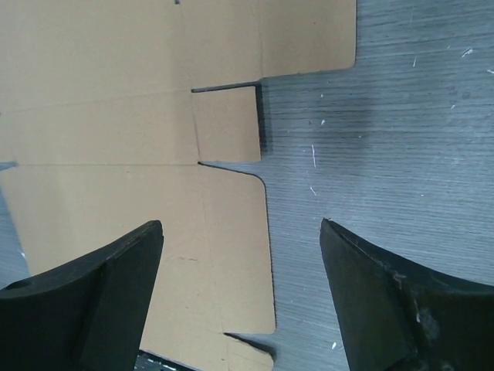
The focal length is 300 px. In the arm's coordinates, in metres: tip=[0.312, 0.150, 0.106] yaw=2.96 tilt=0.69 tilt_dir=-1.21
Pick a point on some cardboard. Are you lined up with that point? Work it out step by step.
Cardboard: pixel (106, 131)
Spot straight below the gripper: (288, 179)
Gap right in the picture ≈ -0.179 m
Gap up in the picture ≈ 0.029 m
Picture right, in the arm's axes = (cos(yaw), sin(yaw)) = (cos(2.96), sin(2.96)) = (-0.984, 0.181)
Picture up, in the arm's axes = (-sin(yaw), cos(yaw)) = (-0.181, -0.984)
Move = gap right · picture right + gap up · picture up = -0.179 · (-0.984, 0.181) + 0.029 · (-0.181, -0.984) = (0.171, -0.061) m
Goal = tip + move = (0.312, 0.150) + (0.171, -0.061) = (0.483, 0.089) m
Distance to move = √(0.171² + (-0.061)²) = 0.182 m
Lined up (within 0.02 m)? 0.182 ≥ 0.02, so no
